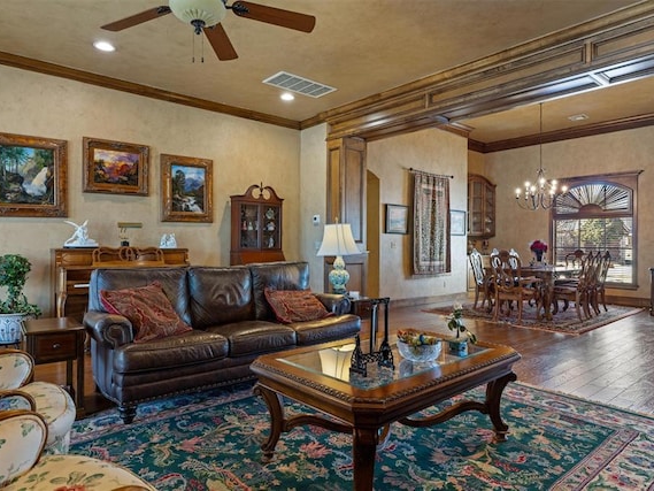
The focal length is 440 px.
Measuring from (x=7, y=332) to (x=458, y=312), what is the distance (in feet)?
14.2

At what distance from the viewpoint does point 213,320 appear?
12.4ft

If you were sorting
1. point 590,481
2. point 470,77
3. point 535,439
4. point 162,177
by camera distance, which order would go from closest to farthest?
1. point 590,481
2. point 535,439
3. point 470,77
4. point 162,177

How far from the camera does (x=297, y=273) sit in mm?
4454

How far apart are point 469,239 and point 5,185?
8.66 metres

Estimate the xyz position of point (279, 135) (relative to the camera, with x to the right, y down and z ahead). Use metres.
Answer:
(-0.76, -1.79, 7.06)

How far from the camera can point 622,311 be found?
7383 mm

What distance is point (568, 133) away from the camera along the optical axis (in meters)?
8.97

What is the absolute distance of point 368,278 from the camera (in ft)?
25.7

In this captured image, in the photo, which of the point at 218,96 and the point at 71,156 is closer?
the point at 71,156

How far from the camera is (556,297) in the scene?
6.63m

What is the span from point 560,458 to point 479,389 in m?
1.10

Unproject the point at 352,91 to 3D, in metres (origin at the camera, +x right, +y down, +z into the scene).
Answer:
(0.34, -2.05, 5.82)

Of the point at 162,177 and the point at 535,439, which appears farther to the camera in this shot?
the point at 162,177

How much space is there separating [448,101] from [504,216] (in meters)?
5.78

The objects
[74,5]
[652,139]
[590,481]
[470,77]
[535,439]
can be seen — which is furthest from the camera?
[652,139]

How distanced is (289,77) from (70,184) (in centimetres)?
288

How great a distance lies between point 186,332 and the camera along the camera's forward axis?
3260mm

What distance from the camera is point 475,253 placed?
7709 millimetres

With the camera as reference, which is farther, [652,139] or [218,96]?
[652,139]

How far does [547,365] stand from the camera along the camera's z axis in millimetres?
4117

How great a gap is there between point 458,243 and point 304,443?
23.6 ft

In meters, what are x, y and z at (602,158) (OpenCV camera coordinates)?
(5.41, -1.71, 8.61)
